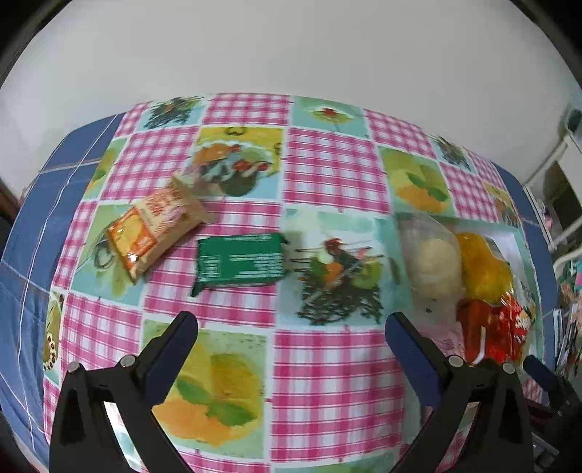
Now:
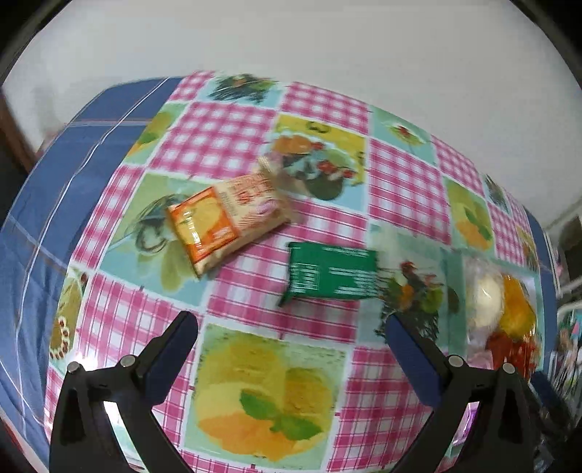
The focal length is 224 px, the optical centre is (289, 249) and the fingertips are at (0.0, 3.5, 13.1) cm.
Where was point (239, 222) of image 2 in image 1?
[154, 230]
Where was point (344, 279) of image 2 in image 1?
[244, 264]
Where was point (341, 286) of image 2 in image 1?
[241, 271]
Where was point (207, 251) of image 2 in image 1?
[135, 259]
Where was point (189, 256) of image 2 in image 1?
[124, 265]
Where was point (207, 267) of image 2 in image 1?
[138, 272]
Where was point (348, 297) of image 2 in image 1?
[251, 281]
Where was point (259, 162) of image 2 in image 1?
[174, 176]
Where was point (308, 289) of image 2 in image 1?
[210, 277]
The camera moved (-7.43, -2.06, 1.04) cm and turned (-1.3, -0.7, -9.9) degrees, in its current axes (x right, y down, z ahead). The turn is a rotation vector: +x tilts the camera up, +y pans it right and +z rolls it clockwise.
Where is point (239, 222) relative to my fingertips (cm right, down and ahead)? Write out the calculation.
In image 1: (154, 230)
Lens distortion: too large to triangulate
Depth by eye: about 16.4 cm
Right of the camera = (x - centre x) * depth / focal length = (239 - 289) * 16.4 / 224 = -3.7 cm
Down from the camera = (y - centre y) * depth / focal length = (222 - 249) * 16.4 / 224 = -2.0 cm
Offset = (right, down, depth) - fingertips = (-3.7, -2.0, 16.4) - (0.0, 3.5, 13.1) = (-3.7, -5.5, 3.3) cm
Would the fingertips close on that exact spot? no
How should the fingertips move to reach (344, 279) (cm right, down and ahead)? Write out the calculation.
In image 1: (244, 264)
Lens distortion: small
Corrected for the turn = (244, 264) rotated by (1.3, 0.7, 9.9) degrees = (245, 251)
Shift in x = 245 - 344 = -99 px
Pixels from centre = 245 - 289 = -44 px
Depth = (focal length * move right - pixels from centre * move ahead) / shift = (224 * (-7.43) - (-44) * 1.04) / (-99) = (-1664.32 - (-45.76)) / (-99) = -1618.56 / (-99) = 16.3 cm
Right of the camera: about 4.1 cm
Down from the camera: about 2.3 cm
Offset = (right, down, depth) - fingertips = (4.1, 2.3, 16.3) - (0.0, 3.5, 13.1) = (4.1, -1.2, 3.2) cm
Would the fingertips close on that exact spot? no
